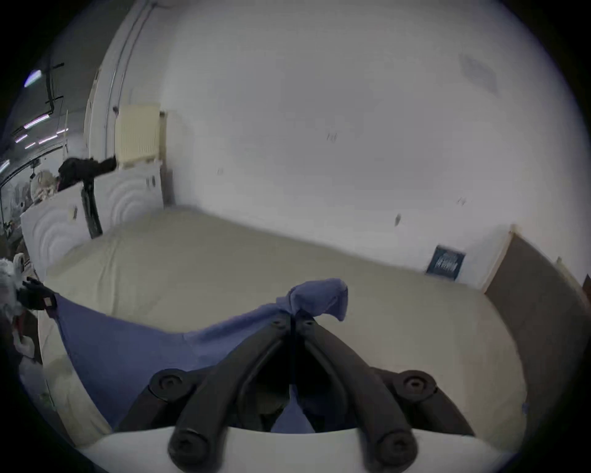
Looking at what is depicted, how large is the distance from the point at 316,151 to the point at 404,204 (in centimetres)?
43.5

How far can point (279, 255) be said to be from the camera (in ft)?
2.24

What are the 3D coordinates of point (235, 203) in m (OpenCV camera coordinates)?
(-0.350, -0.194, 0.972)

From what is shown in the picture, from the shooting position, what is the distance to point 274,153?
77.4 centimetres

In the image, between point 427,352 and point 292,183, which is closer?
point 427,352

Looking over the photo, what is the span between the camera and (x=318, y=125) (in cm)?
64.8

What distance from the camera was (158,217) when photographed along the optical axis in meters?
0.90

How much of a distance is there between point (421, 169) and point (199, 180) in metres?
1.26

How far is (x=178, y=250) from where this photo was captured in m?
0.62

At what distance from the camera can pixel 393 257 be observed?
718 mm

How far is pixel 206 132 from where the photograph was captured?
88.7 cm

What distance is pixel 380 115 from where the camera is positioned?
1.748 feet

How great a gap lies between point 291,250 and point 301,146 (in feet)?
1.51

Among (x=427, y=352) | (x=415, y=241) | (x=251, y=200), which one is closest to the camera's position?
(x=427, y=352)

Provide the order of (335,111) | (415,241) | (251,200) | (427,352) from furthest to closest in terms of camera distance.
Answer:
(251,200)
(415,241)
(335,111)
(427,352)

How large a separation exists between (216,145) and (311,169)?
613mm

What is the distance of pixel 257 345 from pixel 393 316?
19.36 inches

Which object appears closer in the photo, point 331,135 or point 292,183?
point 331,135

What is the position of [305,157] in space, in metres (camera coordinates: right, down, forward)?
(0.042, -0.352, 0.726)

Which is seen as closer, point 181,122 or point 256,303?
point 256,303

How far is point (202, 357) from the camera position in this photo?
248mm

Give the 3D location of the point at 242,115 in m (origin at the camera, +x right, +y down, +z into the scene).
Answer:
(-0.282, -0.645, 0.758)

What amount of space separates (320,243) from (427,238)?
0.50 m
